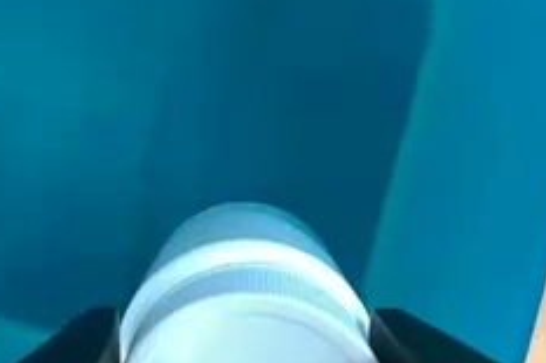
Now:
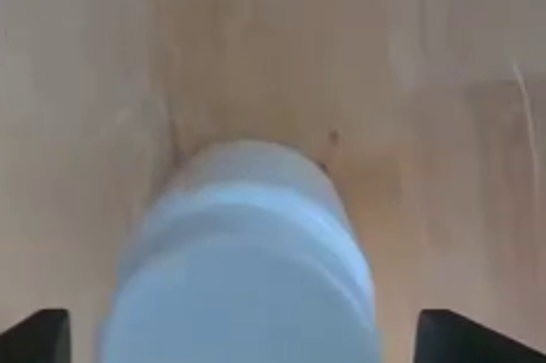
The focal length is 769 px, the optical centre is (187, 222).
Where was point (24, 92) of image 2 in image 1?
out of view
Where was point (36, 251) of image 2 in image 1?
out of view
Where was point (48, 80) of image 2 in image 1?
out of view
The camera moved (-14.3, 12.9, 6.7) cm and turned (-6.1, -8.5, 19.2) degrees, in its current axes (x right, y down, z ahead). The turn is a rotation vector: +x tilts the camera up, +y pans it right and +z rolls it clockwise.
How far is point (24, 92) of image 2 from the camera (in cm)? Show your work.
In image 1: out of view, so can't triangulate
Depth ≈ 16.3 cm
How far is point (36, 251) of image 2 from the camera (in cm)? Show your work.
In image 1: out of view, so can't triangulate
Depth ≈ 17.1 cm
